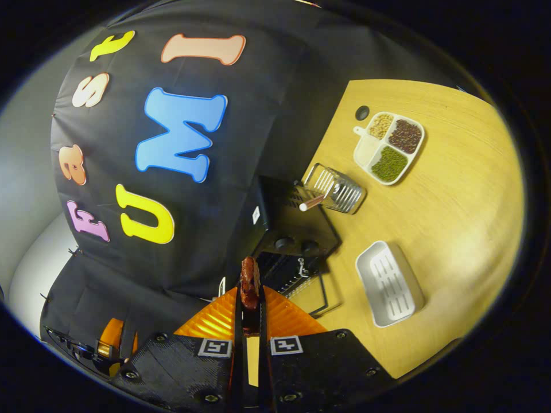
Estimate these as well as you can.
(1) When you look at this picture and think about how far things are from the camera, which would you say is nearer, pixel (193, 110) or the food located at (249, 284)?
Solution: The food located at (249, 284), I think.
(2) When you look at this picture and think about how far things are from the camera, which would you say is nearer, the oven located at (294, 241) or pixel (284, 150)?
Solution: The oven located at (294, 241), I think.
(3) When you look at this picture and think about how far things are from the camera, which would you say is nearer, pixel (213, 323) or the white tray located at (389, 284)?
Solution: Pixel (213, 323), I think.
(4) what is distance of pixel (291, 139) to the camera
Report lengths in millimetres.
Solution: About 566 millimetres from the camera.
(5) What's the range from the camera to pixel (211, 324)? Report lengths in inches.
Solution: About 2.9 inches from the camera.
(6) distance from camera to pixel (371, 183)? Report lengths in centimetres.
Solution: It's roughly 34.9 centimetres from the lens.
